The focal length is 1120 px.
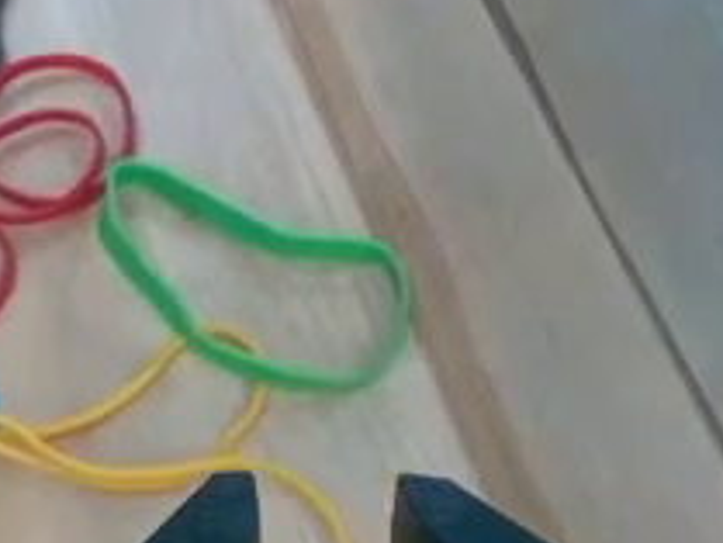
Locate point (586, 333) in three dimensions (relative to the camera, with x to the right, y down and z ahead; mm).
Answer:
(43, 13, 228)

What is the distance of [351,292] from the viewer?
23.4cm

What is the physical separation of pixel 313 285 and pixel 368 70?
0.052 meters

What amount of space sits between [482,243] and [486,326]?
0.018 metres

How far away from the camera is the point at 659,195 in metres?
0.239

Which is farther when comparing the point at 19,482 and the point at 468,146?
the point at 468,146

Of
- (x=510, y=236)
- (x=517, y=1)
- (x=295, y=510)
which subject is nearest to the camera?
(x=295, y=510)

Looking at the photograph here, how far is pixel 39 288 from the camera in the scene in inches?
9.33

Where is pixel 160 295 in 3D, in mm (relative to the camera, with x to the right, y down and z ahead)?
(-42, 5, 233)

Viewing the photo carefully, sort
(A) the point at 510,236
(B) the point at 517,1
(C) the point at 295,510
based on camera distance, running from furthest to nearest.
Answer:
1. (B) the point at 517,1
2. (A) the point at 510,236
3. (C) the point at 295,510

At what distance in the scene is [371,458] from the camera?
22.0cm

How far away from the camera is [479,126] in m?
0.247

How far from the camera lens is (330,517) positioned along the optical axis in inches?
8.49

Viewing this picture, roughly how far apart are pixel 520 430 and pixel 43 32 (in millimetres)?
142

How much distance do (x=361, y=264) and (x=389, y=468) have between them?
4.3cm

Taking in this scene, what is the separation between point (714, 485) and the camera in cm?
21.5

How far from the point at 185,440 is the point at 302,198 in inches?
2.26

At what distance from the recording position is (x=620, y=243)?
9.26 inches

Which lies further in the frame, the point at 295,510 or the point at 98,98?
the point at 98,98

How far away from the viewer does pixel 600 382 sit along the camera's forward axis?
0.735 ft

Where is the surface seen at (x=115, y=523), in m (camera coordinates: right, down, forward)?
(-0.049, 0.050, 0.217)

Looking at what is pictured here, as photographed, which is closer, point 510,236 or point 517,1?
point 510,236

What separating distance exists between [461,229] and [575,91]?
40mm
